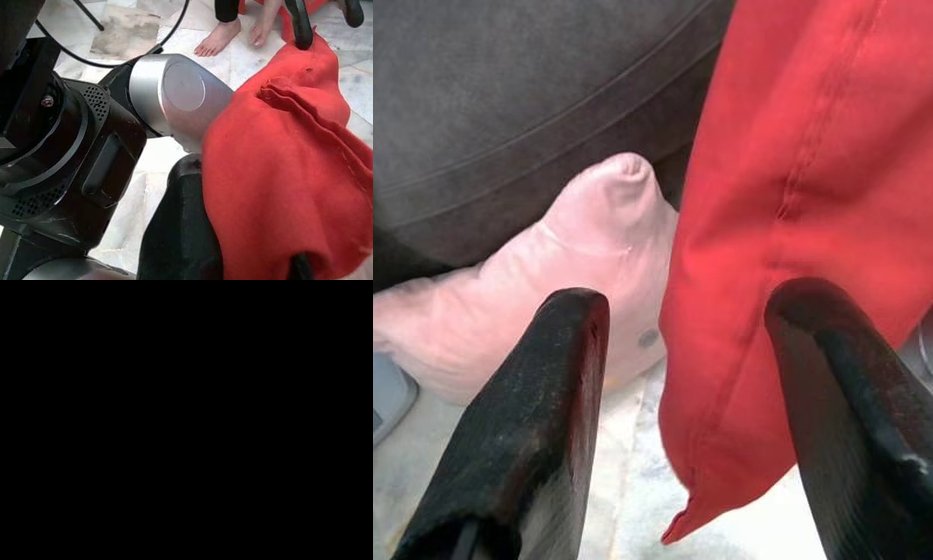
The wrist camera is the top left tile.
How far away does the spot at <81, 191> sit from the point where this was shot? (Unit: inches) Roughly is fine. 8 in
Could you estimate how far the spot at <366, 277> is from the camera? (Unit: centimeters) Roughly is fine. 52 cm
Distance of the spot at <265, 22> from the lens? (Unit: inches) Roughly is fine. 42 in
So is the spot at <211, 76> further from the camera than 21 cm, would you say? yes
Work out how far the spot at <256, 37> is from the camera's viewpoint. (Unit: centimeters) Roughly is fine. 111 cm
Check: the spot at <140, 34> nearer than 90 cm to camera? no
